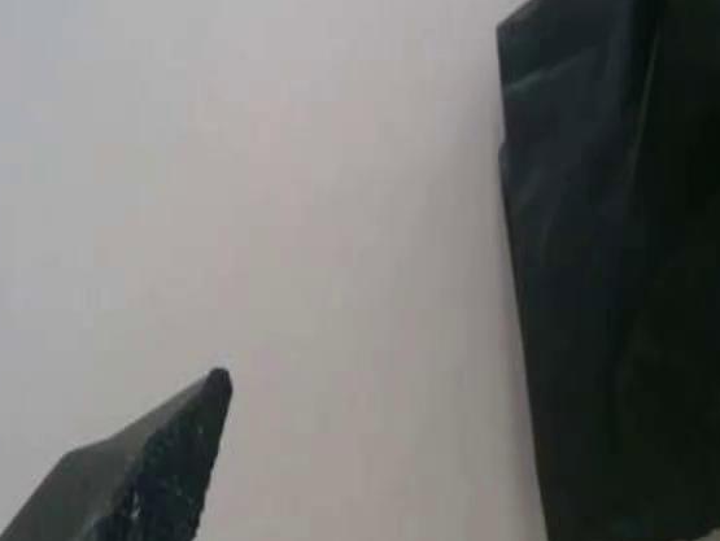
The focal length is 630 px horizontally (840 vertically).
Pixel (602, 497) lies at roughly 40.2 cm from the camera.
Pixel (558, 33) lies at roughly 41.4 cm from the camera.
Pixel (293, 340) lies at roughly 51.0 cm from the camera.
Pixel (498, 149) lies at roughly 48.4 cm from the camera.
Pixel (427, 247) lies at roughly 49.3 cm from the camera.
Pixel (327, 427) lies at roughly 50.5 cm from the camera.
